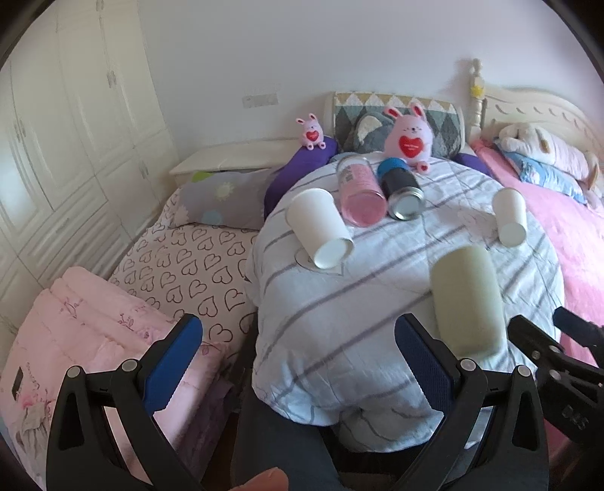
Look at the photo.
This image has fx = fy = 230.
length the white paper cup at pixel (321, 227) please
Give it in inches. Probably 4.3 in.
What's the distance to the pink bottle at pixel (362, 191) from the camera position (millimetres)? 305 mm from the camera.
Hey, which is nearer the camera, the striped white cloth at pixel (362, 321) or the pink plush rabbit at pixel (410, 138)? It's the striped white cloth.
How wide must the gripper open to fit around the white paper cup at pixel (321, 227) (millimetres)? The white paper cup at pixel (321, 227): about 60 mm.
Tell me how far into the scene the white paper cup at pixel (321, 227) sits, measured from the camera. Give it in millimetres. Roughly 270 mm from the viewpoint.
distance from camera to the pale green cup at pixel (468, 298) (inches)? Estimated at 6.4 in.
